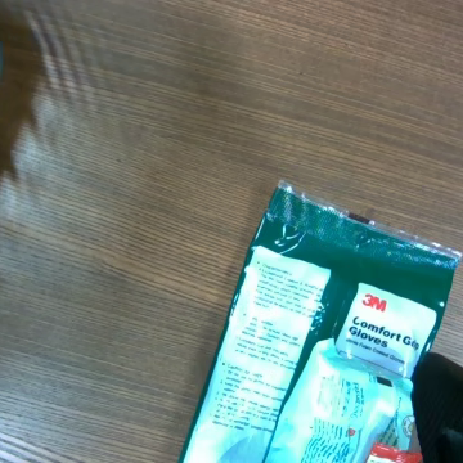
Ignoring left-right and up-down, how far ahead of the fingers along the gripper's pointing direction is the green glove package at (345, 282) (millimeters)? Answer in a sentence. Looking down the gripper's axis, the fingertips are behind the green glove package at (345, 282) by 160 mm.
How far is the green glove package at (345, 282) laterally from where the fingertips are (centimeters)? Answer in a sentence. The TCP must translate sideways to align with the green glove package at (345, 282), by 9.7 cm to the right.
